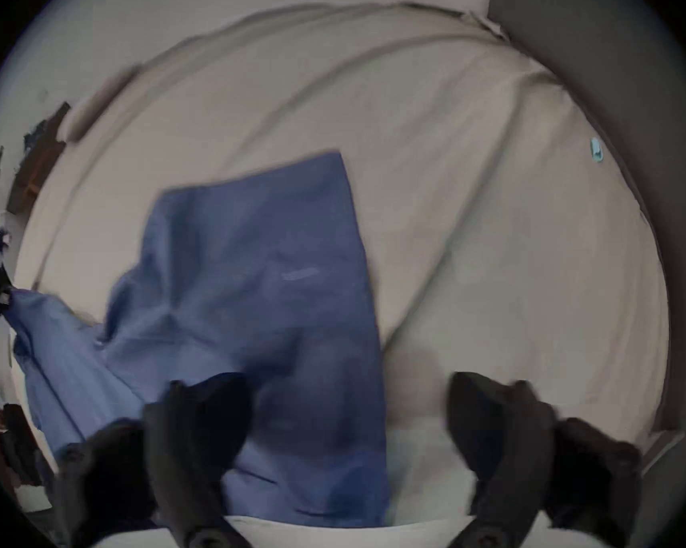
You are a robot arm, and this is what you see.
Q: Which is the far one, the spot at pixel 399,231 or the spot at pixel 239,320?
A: The spot at pixel 239,320.
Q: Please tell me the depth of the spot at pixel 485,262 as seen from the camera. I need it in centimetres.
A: 11.9 cm.
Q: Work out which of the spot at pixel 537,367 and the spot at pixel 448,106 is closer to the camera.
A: The spot at pixel 537,367.
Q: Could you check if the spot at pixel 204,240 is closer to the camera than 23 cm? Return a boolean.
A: True
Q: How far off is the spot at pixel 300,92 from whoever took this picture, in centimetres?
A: 17.6 cm.
